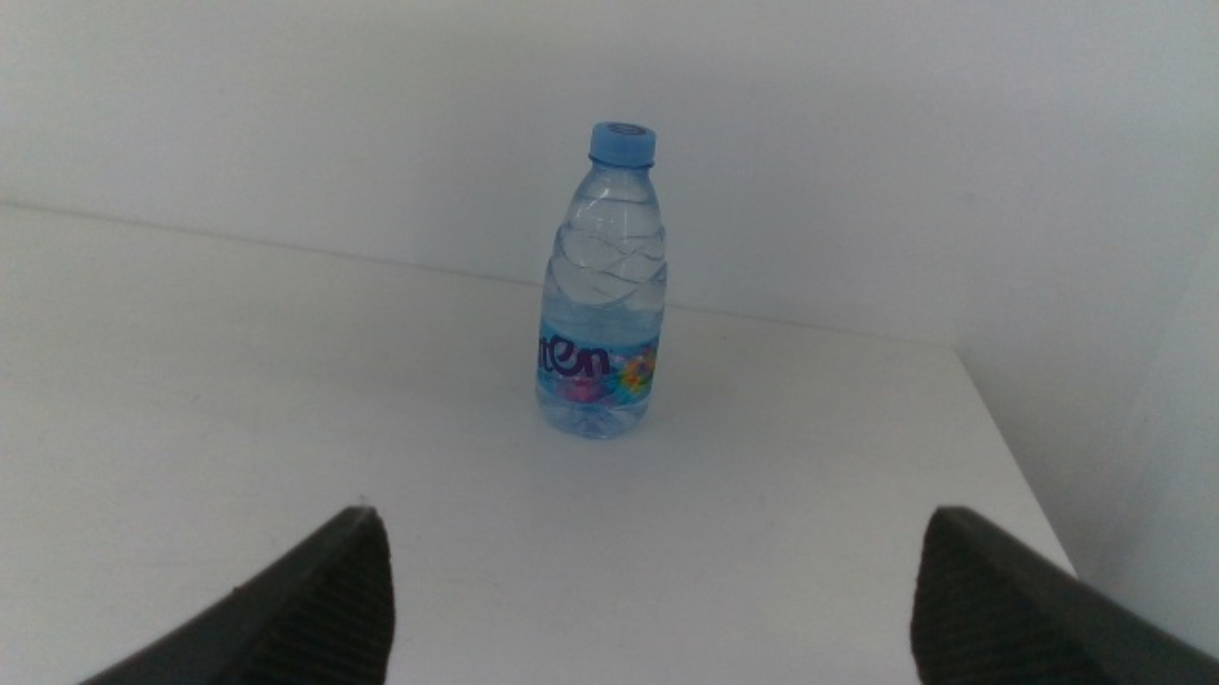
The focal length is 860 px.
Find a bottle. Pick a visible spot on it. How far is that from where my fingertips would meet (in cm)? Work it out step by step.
Where the fingertips would meet: pixel (657, 571), depth ~ 11.9 cm
Bottle: pixel (606, 286), depth ~ 42.6 cm
Ahead = object depth - fingertip depth = 42.6 - 11.9 = 30.7 cm
Right of the fingertips ~ -0.8 cm
Down from the fingertips ~ -5.9 cm
Distance = sqrt(ahead**2 + right**2 + down**2) = sqrt(30.7**2 + (-0.8)**2 + (-5.9)**2) = 31.3 cm
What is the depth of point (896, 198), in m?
0.603
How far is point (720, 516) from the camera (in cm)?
43.3
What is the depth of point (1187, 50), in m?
0.541
